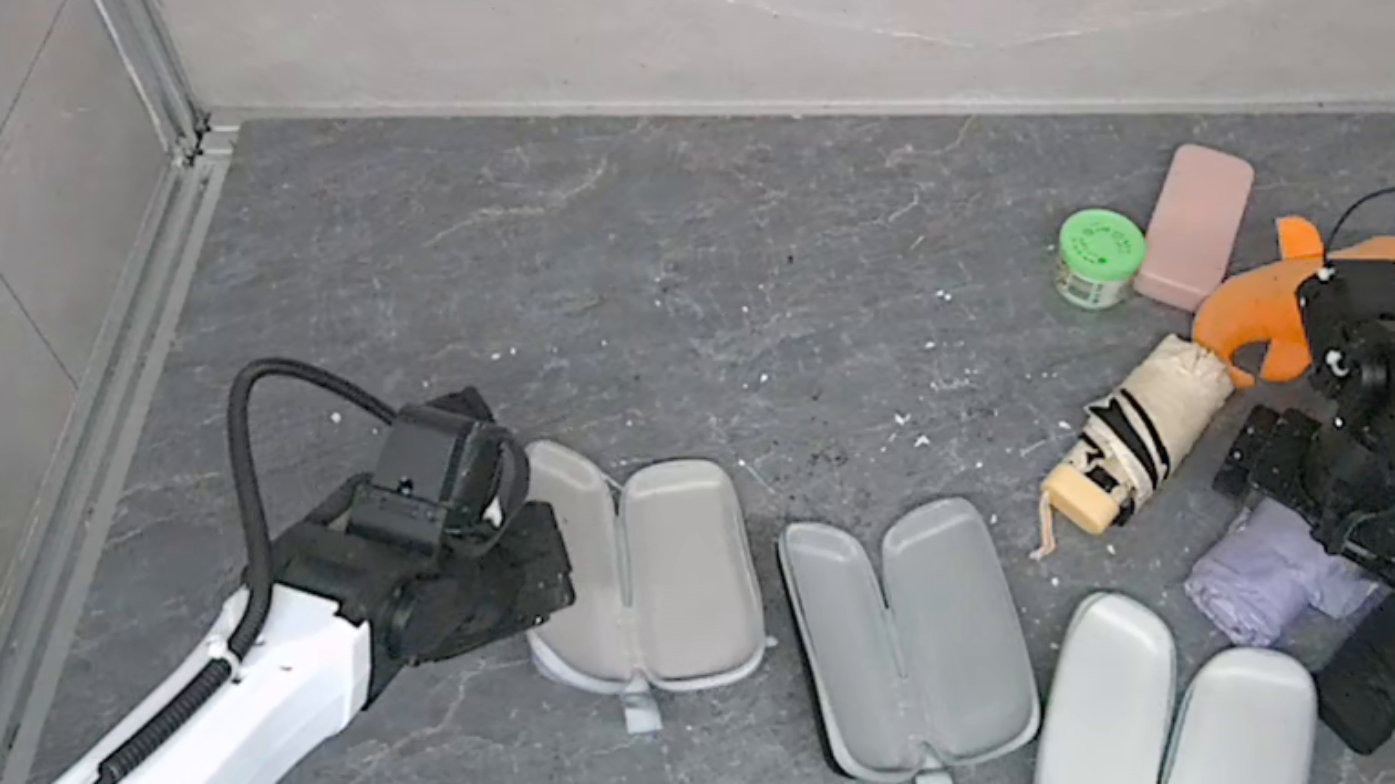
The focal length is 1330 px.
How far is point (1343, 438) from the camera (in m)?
0.774
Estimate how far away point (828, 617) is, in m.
0.929
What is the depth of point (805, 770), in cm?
85.9
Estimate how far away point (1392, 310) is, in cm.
78.5
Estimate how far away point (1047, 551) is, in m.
0.951
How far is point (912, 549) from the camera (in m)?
0.951
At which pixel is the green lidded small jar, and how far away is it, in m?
(1100, 250), 1.072 m
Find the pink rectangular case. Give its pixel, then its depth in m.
(1200, 205), 1.131 m
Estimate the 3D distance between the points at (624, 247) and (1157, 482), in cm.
47.3
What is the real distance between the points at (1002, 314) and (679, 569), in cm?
35.0
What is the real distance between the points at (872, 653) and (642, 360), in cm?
29.9
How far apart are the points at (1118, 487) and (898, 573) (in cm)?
17.0
